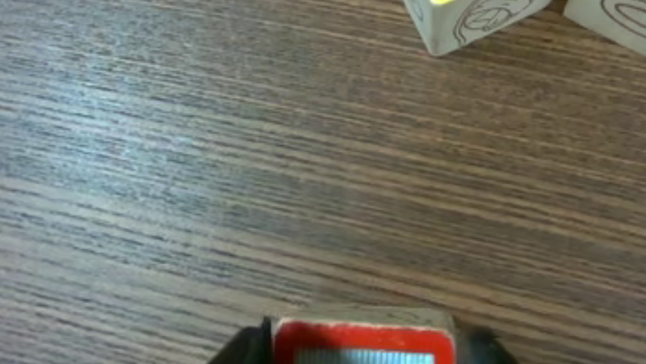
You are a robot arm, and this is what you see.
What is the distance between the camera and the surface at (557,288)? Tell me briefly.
About 4.8 in.
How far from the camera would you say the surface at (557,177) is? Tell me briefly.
I'd say 4.9 in.
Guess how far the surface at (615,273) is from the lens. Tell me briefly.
4.7 in, roughly.
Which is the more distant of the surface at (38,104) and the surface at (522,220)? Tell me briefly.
Probably the surface at (38,104).
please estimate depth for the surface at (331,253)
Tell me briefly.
Close to 5.2 in.
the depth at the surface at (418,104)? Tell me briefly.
Roughly 5.1 in from the viewpoint.
